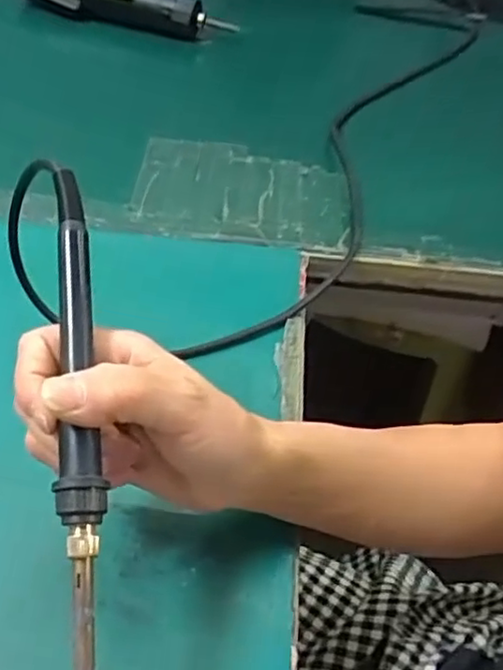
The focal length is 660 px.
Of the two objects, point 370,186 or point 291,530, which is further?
point 370,186

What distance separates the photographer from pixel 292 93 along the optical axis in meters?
0.736

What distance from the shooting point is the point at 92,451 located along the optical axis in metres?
0.236

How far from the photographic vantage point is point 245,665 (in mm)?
283

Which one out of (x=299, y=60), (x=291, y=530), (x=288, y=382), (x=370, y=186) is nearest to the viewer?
(x=291, y=530)

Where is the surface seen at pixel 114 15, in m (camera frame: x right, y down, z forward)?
(-0.145, -0.313, 0.728)

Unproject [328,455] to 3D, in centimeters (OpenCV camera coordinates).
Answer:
(3.4, 5.8, 31.0)

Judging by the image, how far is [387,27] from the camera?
0.765 m

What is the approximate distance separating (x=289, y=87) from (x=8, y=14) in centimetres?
30.6

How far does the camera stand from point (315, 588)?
476mm

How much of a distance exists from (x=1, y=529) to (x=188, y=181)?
0.328 metres

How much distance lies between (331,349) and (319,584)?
0.502 metres

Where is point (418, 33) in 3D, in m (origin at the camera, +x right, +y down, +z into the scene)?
(0.156, -0.288, 0.765)

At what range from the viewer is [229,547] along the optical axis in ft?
1.070

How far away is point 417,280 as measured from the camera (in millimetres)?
518

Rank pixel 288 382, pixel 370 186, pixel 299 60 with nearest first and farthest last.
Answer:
pixel 288 382, pixel 370 186, pixel 299 60

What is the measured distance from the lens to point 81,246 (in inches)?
10.66

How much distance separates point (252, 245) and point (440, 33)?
0.385 m

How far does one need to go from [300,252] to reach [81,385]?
29.6 cm

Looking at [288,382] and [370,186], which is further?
[370,186]

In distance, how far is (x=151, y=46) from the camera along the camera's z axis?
28.17 inches

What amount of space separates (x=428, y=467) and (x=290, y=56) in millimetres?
504
